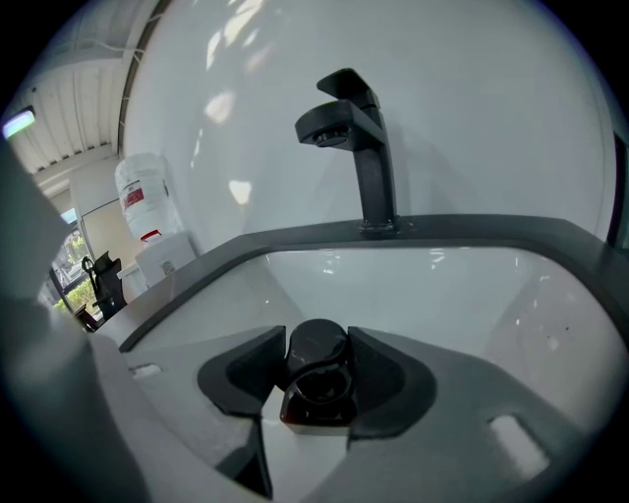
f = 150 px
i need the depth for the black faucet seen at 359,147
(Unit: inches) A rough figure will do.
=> The camera is 5 in from the black faucet seen at 359,147.
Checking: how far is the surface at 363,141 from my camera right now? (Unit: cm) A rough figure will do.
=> Maybe 12 cm.
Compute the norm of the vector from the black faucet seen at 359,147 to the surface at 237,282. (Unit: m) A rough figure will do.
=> I get 0.25 m.
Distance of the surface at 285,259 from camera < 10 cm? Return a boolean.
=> false
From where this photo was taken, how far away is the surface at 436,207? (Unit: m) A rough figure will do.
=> 0.20 m, roughly.
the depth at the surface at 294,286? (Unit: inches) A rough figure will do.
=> 9 in.
